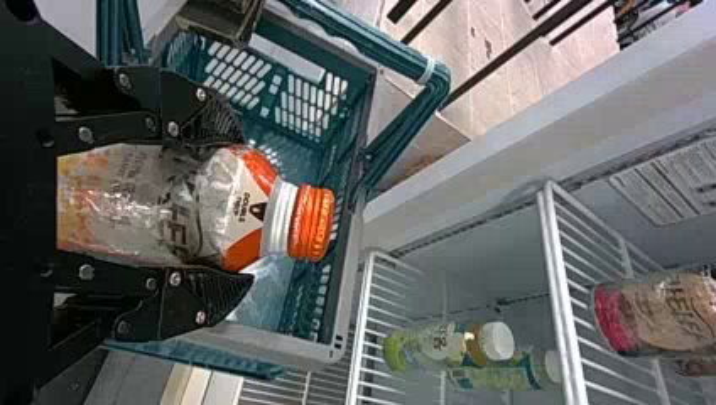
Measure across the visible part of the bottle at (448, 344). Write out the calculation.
Physical size ≈ 5.2 cm
Endpoints: (445, 322), (451, 367)
Size in pixels = √((451 - 445)² + (367 - 322)²) = 45 px
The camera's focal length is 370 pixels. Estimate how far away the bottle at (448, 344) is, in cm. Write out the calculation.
Depth = focal length · physical size / size in pixels = 370 · 5.2 / 45 = 42.8 cm
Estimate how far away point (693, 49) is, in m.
0.258
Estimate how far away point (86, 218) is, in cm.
17.1
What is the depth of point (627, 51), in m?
0.295
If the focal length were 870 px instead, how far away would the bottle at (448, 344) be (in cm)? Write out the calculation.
Depth = focal length · physical size / size in pixels = 870 · 5.2 / 45 = 100.5 cm
